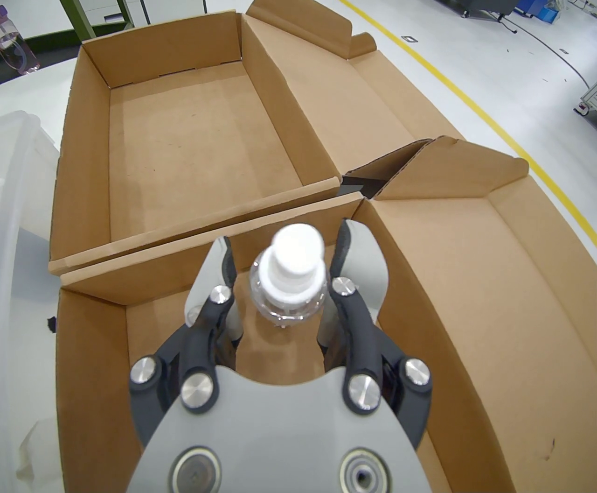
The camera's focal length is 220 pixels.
When the point at <287, 293> and the point at <478, 125> are compared by distance to the camera, the closer is the point at <287, 293>.
When the point at <169, 242> and the point at <351, 299> are compared by distance to the camera, the closer is the point at <351, 299>.
When the point at <184, 276> and the point at <479, 384> are compared by distance to the camera, the closer is the point at <479, 384>.
Along the camera's viewing axis, the point at <364, 154> is 20.7 centimetres out.
